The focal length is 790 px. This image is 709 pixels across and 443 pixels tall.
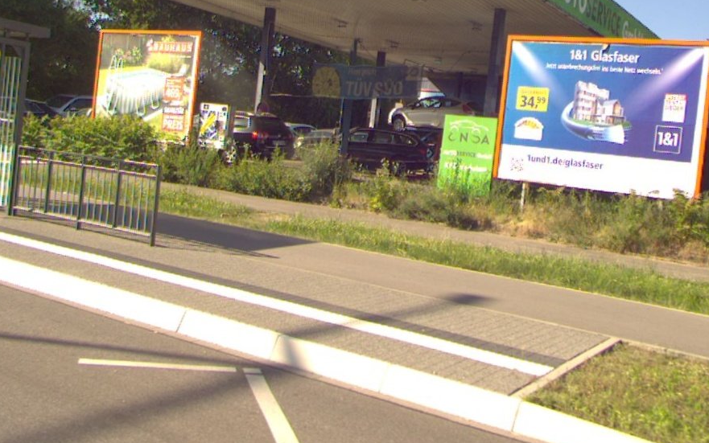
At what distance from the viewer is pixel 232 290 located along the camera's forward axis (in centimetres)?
778

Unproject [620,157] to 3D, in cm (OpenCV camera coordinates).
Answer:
(482, -111, 1407)

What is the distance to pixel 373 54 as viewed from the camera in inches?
1222

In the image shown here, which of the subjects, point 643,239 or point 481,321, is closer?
point 481,321

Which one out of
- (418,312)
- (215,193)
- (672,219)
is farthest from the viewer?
(215,193)

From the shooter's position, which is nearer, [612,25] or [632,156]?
[632,156]

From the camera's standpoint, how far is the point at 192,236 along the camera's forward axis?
36.6 feet

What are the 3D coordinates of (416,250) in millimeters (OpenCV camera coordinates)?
(900, 394, 11314)

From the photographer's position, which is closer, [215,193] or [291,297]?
[291,297]

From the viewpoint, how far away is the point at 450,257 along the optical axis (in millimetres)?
10938

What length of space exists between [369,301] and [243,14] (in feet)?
67.1

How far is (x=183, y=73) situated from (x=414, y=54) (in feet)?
39.7

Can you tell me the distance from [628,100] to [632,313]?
260 inches

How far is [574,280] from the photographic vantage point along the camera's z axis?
32.2 ft

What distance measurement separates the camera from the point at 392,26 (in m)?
25.2

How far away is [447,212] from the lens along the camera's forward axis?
48.7ft

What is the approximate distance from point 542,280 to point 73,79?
126 feet

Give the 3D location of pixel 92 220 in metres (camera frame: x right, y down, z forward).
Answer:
(-3.85, -0.02, 12.02)

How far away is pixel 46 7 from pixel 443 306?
36039 millimetres

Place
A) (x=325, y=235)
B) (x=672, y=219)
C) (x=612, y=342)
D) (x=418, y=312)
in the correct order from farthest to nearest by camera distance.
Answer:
(x=672, y=219)
(x=325, y=235)
(x=418, y=312)
(x=612, y=342)

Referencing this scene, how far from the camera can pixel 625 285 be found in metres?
9.55

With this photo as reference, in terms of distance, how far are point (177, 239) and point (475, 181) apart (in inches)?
270

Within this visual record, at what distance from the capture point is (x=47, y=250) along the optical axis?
9097 millimetres
